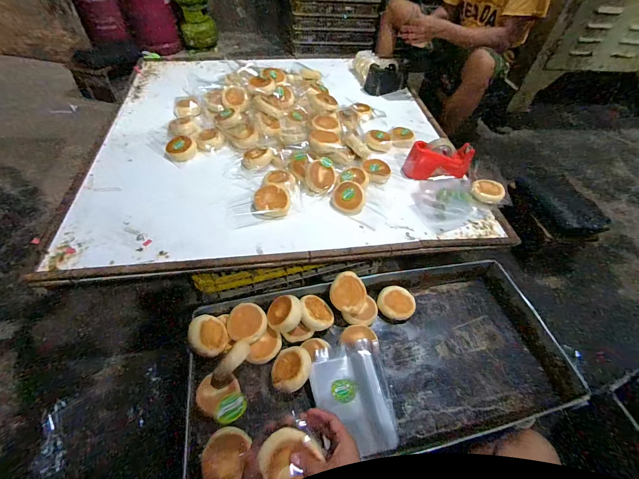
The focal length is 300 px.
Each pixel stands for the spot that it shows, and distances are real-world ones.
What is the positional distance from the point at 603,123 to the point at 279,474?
228.5 centimetres

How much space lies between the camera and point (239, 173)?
0.94 metres

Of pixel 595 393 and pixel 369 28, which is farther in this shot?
pixel 369 28

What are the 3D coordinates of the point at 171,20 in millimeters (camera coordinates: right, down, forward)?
(-1037, -1537, 2130)

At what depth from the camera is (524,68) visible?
156.8cm

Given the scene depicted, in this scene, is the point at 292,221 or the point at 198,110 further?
the point at 198,110

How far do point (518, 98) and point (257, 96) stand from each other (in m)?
1.48

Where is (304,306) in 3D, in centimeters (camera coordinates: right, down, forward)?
(-3.6, 16.2, 74.0)

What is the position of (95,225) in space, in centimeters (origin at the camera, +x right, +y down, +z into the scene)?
(-58.1, -3.8, 78.8)

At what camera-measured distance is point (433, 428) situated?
653mm

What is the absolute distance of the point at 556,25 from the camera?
1.44 m

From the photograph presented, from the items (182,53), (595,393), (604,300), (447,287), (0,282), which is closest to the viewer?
(595,393)

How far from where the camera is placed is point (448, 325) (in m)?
0.82

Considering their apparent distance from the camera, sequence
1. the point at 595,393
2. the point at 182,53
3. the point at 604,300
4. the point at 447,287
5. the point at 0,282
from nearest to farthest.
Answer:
the point at 595,393 < the point at 447,287 < the point at 604,300 < the point at 0,282 < the point at 182,53

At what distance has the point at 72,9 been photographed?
1.87 meters

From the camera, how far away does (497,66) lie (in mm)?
1157

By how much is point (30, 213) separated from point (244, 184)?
105.4 cm

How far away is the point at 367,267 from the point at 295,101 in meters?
0.68

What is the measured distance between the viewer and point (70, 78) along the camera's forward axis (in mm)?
1827

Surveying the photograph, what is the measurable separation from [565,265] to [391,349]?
0.81m

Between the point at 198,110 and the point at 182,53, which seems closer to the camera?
the point at 198,110

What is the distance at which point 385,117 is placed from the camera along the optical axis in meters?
1.22

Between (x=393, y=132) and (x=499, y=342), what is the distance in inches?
29.68
